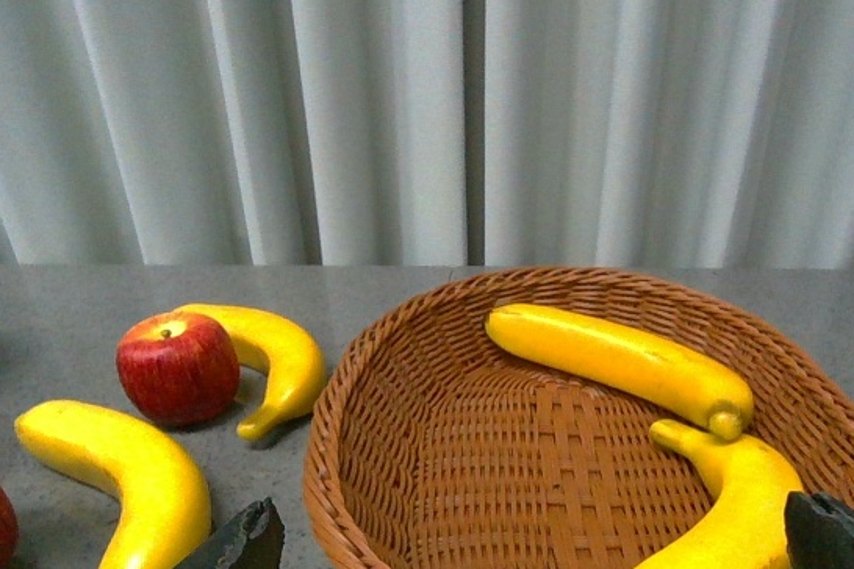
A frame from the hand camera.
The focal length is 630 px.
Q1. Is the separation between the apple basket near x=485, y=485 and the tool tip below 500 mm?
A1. Yes

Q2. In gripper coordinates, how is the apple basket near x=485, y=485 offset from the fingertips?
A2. Right by 3 mm, down by 147 mm and forward by 183 mm

